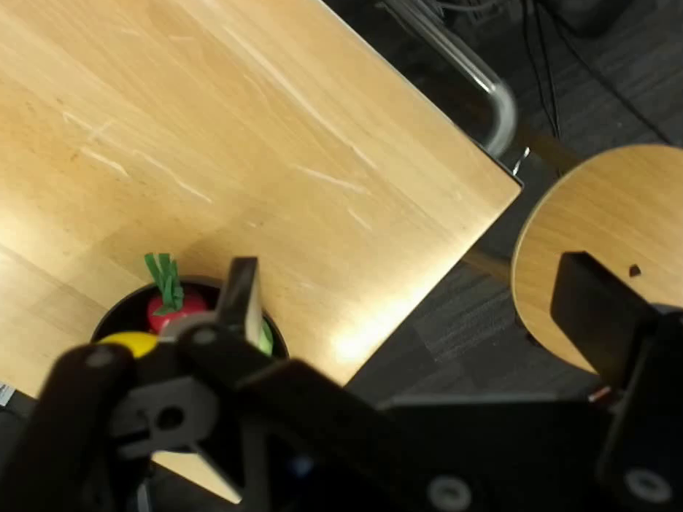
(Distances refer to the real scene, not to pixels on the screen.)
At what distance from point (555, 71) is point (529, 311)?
0.906 meters

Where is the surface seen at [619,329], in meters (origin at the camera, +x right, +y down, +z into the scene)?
(0.065, 0.017, 0.126)

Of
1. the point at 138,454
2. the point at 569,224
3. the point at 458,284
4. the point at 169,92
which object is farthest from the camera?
the point at 458,284

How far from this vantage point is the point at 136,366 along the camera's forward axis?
4.21 inches

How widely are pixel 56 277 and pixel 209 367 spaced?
1.492 feet

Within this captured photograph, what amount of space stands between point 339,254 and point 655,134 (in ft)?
4.173

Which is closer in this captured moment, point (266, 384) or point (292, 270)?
point (266, 384)

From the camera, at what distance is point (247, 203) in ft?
1.588

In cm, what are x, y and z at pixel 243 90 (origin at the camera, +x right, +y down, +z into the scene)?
(-8.3, -14.0, 45.2)

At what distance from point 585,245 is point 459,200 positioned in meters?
0.231

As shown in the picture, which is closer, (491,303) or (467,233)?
(467,233)

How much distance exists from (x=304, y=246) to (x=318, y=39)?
18.0cm

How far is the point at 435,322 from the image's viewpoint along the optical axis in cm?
153.4

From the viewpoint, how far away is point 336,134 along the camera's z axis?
1.545 ft

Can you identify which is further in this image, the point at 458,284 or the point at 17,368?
the point at 458,284

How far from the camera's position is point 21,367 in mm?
512

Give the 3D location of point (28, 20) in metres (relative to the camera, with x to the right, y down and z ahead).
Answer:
(-0.247, -0.186, 0.421)

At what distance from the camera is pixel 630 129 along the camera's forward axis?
4.603 ft

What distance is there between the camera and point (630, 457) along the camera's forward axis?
72mm

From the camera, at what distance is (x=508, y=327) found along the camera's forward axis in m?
1.557

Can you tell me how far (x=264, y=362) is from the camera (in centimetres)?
10.0

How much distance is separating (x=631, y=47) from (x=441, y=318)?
0.840m

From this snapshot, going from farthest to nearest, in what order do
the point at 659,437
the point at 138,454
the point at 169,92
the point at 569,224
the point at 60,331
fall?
the point at 569,224, the point at 60,331, the point at 169,92, the point at 138,454, the point at 659,437
